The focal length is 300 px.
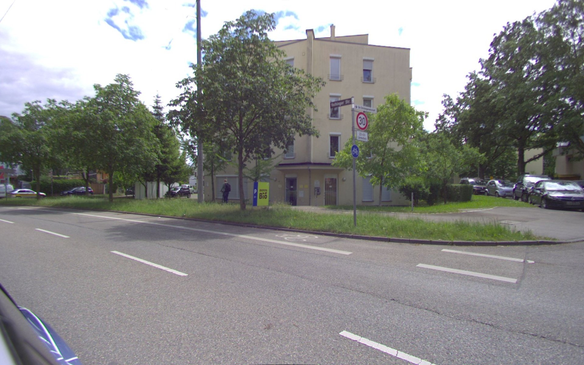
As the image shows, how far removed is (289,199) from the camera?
2449 cm

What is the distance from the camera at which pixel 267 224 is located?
35.8ft

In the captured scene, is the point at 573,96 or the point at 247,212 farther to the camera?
the point at 573,96

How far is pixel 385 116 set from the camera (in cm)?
1543

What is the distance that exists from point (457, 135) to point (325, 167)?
104 ft

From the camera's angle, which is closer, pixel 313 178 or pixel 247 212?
pixel 247 212

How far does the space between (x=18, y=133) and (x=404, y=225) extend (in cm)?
2928

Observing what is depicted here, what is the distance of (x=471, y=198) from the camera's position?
64.0 ft

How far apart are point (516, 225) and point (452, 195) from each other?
618 inches

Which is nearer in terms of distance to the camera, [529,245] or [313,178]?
[529,245]

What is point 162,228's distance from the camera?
11.2 meters

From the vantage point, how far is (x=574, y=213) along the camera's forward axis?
12576 mm

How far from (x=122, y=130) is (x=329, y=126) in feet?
51.2

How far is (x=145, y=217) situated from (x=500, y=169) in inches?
3013

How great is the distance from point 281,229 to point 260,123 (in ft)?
18.3

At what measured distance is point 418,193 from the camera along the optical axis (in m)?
20.3

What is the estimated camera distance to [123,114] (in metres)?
22.4

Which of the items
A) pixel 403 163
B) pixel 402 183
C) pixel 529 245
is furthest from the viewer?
pixel 403 163

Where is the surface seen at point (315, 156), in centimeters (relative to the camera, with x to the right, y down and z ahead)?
(208, -183, 2262)

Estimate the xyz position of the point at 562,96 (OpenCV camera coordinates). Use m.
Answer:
(21.95, -6.60, 24.22)

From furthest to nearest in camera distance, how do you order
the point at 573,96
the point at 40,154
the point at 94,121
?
the point at 573,96, the point at 40,154, the point at 94,121

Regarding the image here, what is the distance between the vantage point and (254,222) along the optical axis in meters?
11.4

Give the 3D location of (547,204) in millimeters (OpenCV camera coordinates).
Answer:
(12377, 1069, 14462)
